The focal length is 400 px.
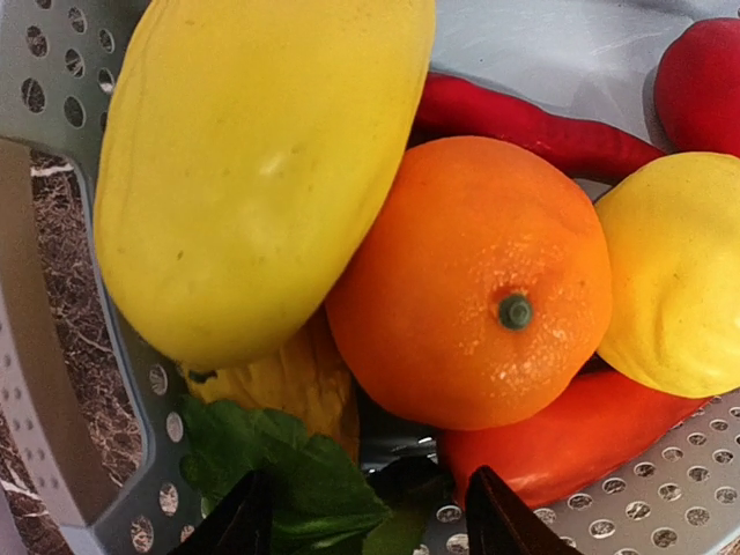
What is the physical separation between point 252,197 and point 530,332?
0.056 m

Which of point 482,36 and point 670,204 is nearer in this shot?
point 670,204

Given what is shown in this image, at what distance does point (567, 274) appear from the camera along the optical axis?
7.3 centimetres

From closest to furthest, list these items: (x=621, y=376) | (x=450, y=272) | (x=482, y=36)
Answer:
(x=450, y=272), (x=621, y=376), (x=482, y=36)

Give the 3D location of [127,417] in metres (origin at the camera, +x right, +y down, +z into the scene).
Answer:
(-0.097, 0.058, 0.139)

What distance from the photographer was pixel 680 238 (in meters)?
0.071

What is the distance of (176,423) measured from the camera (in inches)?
3.86

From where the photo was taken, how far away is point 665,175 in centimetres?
7.8

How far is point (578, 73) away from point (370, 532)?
0.179 m

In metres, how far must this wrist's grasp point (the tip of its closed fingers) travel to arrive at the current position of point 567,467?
0.060

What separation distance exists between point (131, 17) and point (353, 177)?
97 mm

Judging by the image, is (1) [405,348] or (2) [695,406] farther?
(2) [695,406]

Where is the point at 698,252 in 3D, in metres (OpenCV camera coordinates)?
(0.079, -0.006, 0.069)

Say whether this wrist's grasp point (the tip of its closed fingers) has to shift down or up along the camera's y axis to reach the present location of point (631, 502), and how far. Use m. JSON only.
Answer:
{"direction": "down", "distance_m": 0.018}

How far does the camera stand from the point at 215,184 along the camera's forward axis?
0.169 feet

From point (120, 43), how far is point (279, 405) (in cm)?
11.1

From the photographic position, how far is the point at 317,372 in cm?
10.0

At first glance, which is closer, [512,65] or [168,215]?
[168,215]

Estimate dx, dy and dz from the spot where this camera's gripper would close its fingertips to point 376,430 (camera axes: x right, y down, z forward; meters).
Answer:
(0.003, -0.002, 0.038)

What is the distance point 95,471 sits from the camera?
0.064 meters

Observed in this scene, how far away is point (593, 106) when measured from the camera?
0.133 meters

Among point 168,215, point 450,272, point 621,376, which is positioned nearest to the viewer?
point 168,215

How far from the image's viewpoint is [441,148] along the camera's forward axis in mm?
79

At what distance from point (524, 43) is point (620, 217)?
0.298 feet

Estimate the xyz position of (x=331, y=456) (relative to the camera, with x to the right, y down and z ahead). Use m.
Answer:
(-0.007, 0.042, 0.087)

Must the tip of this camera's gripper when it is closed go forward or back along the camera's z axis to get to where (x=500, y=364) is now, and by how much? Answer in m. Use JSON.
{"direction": "back", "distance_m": 0.020}

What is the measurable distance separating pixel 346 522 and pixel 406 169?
0.277 feet
